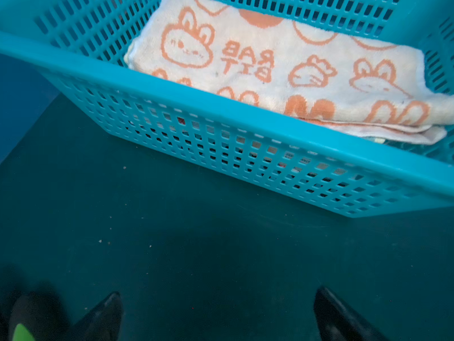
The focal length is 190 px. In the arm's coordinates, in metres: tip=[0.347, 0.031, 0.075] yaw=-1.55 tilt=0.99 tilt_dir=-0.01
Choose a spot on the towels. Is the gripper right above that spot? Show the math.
Towels: at (390, 129)
Going straight down, the gripper lands at: (212, 295)
Offset right in the image ≈ 0.145 m
Offset up in the image ≈ 0.110 m
Image right, in the arm's axes = (cos(yaw), sin(yaw)) = (cos(-1.55), sin(-1.55)) = (0.021, -1.000)
Image up, in the arm's axes = (-sin(yaw), cos(yaw)) = (1.000, 0.021)
Move = offset right · image right + offset up · image up = 0.145 · (0.021, -1.000) + 0.110 · (1.000, 0.021) = (0.113, -0.143) m
New position = tip + move = (0.347, 0.031) + (0.113, -0.143) = (0.460, -0.112) m
Distance to move = √(0.113² + (-0.143)²) = 0.182 m
Lined up (within 0.02 m)? 0.182 ≥ 0.02, so no
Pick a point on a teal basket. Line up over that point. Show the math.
Teal basket: at (37, 50)
Going straight down, the gripper lands at: (212, 295)
Offset right in the image ≈ -0.107 m
Offset up in the image ≈ 0.117 m
Image right, in the arm's axes = (cos(yaw), sin(yaw)) = (cos(-1.55), sin(-1.55)) = (0.021, -1.000)
Image up, in the arm's axes = (-sin(yaw), cos(yaw)) = (1.000, 0.021)
Move = offset right · image right + offset up · image up = -0.107 · (0.021, -1.000) + 0.117 · (1.000, 0.021) = (0.115, 0.109) m
New position = tip + move = (0.347, 0.031) + (0.115, 0.109) = (0.462, 0.140) m
Distance to move = √(0.115² + 0.109²) = 0.158 m
Lined up before the move (within 0.02 m)? 0.158 ≥ 0.02, so no
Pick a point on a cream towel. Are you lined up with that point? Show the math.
Cream towel: at (273, 65)
Going straight down, the gripper lands at: (212, 295)
Offset right in the image ≈ 0.059 m
Offset up in the image ≈ 0.190 m
Image right, in the arm's axes = (cos(yaw), sin(yaw)) = (cos(-1.55), sin(-1.55)) = (0.021, -1.000)
Image up, in the arm's axes = (-sin(yaw), cos(yaw)) = (1.000, 0.021)
Move = offset right · image right + offset up · image up = 0.059 · (0.021, -1.000) + 0.190 · (1.000, 0.021) = (0.191, -0.055) m
New position = tip + move = (0.347, 0.031) + (0.191, -0.055) = (0.538, -0.024) m
Distance to move = √(0.191² + (-0.055)²) = 0.199 m
Lined up (within 0.02 m)? 0.199 ≥ 0.02, so no
